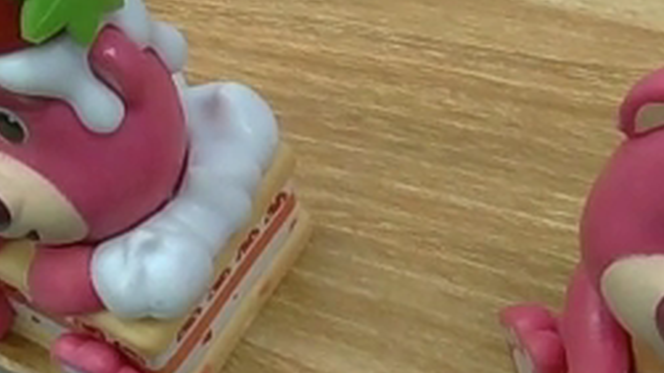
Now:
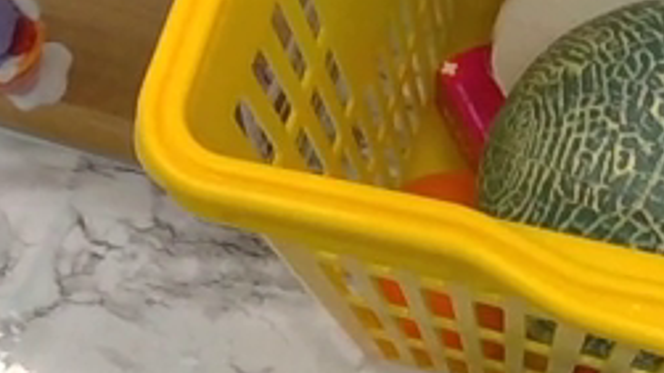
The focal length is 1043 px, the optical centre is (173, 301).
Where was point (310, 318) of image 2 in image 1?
out of view
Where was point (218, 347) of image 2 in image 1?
out of view
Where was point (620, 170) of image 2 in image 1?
out of view
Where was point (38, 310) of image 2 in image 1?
out of view
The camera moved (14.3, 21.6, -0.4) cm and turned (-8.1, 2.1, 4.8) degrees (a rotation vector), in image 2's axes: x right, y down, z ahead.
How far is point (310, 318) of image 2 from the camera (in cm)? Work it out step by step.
In image 1: out of view, so can't triangulate
Estimated depth: about 47.6 cm
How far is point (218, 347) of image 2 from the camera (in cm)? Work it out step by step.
In image 1: out of view, so can't triangulate
Estimated depth: about 48.2 cm
